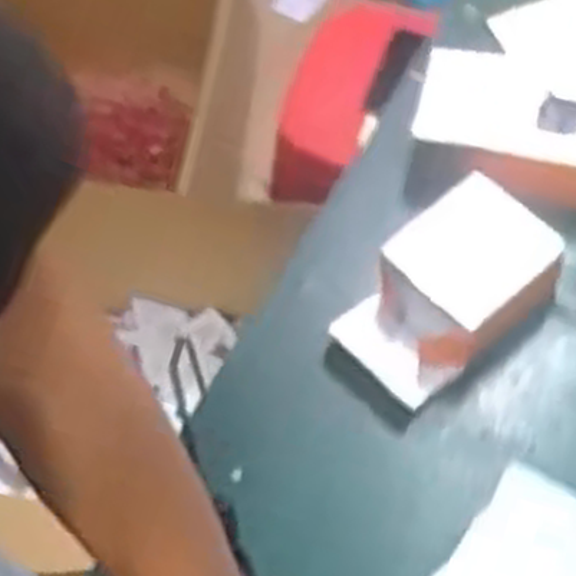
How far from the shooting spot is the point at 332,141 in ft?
4.674

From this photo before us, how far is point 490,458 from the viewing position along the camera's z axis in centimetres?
83.7

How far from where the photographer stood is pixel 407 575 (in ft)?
2.600

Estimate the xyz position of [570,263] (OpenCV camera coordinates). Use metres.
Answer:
(0.234, -0.020, 0.913)

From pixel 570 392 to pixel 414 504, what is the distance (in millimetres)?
155

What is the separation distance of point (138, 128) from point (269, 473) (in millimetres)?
1087

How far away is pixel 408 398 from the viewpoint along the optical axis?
0.855 m

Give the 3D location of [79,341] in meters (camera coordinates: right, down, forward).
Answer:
(-0.088, 0.023, 0.502)

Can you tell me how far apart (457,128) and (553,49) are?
0.132 metres

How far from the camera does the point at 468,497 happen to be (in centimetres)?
81.8

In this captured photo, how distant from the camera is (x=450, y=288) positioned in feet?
2.776

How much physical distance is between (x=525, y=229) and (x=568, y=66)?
189 mm

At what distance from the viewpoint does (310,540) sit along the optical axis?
0.817 m

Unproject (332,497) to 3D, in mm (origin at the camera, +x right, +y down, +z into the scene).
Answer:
(34, 155, 835)

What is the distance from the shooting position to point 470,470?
0.828 metres

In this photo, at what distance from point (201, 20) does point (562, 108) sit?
1.010 m

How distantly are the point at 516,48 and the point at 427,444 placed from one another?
1.283 ft

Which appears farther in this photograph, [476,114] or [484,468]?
[476,114]

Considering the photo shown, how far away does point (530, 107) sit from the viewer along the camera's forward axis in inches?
37.24
